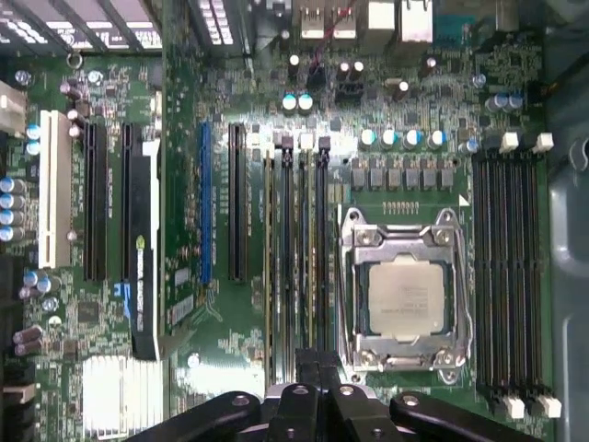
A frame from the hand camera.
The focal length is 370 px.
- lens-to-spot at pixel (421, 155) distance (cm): 22
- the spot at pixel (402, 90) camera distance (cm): 21
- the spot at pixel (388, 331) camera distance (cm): 21
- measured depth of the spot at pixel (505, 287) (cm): 21
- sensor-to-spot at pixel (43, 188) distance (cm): 20
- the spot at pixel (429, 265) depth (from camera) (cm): 21
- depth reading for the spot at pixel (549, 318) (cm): 22
